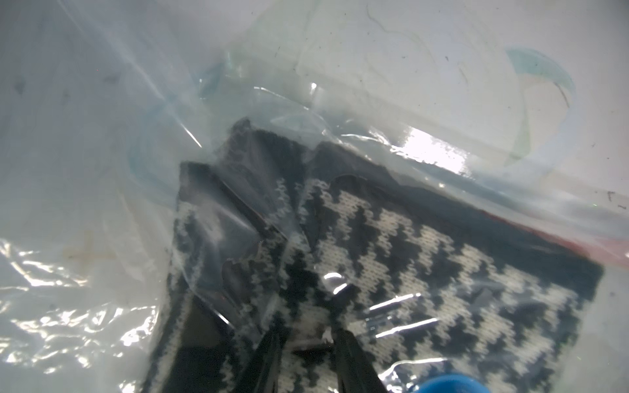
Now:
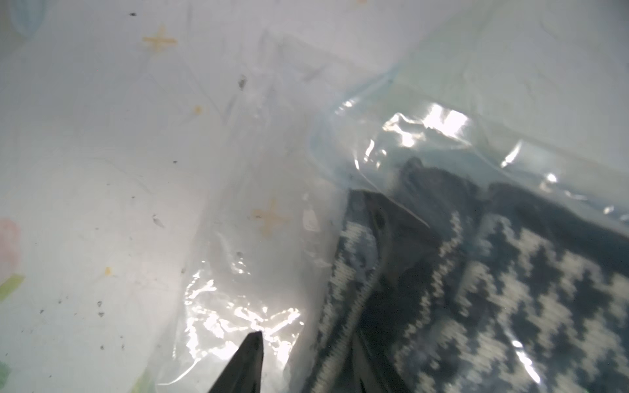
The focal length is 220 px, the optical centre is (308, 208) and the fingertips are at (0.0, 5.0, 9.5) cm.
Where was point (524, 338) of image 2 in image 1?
[344, 301]
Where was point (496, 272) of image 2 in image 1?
[313, 241]
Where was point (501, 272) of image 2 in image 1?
[318, 240]
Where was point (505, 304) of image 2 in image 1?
[324, 271]
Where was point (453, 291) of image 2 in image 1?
[279, 264]
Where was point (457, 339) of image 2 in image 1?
[281, 311]
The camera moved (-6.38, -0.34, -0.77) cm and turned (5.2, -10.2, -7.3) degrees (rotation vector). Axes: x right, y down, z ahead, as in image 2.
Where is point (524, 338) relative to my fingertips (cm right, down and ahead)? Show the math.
Match in image 1: (344, 301)
Lens distortion: small
Without the rotation = (344, 301) rotated by (-5.2, 10.2, 7.3) degrees = (374, 337)
Parallax in x = 374 - 524 = -150 px
Pixels from centre = 374 - 308 = 66 px
Depth = (focal length × move right - pixels from centre × move ahead) / parallax = (220 × (-6.38) - 66 × (-0.77)) / (-150) = (-1403.6 - (-50.82)) / (-150) = -1352.78 / (-150) = 9.0 cm
Right of the camera ≈ 8.9 cm
Down from the camera ≈ 5.0 cm
Offset = (right, down, depth) - fingertips = (8.9, 5.0, 9.0) - (0.0, 5.0, 9.5) = (8.9, 0.0, -0.5) cm
Between the fingers? no
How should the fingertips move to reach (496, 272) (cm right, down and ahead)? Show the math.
Match in image 1: (313, 241)
Lens distortion: small
Without the rotation = (313, 241) rotated by (-5.2, 10.2, 7.3) degrees = (347, 266)
Parallax in x = 347 - 496 = -149 px
Pixels from centre = 347 - 308 = 39 px
Depth = (focal length × move right - pixels from centre × move ahead) / parallax = (220 × (-6.38) - 39 × (-0.77)) / (-149) = (-1403.6 - (-30.03)) / (-149) = -1373.57 / (-149) = 9.2 cm
Right of the camera ≈ 7.9 cm
Down from the camera ≈ 2.5 cm
Offset = (right, down, depth) - fingertips = (7.9, 2.5, 9.2) - (0.0, 5.0, 9.5) = (7.9, -2.5, -0.3) cm
Between the fingers? no
